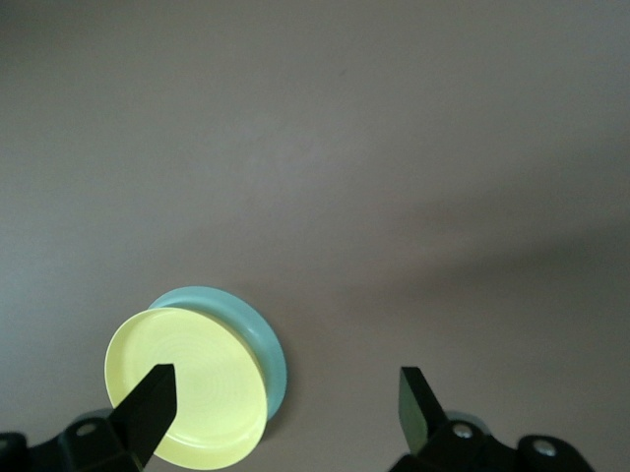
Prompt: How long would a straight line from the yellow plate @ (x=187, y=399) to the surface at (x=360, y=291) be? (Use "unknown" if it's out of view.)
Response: I get 231 millimeters.

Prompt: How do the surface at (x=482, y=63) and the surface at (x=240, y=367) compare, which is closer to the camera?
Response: It looks like the surface at (x=482, y=63) is nearer.

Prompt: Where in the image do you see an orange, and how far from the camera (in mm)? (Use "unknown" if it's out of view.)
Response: unknown

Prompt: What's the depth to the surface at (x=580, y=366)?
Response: 329 millimeters from the camera.

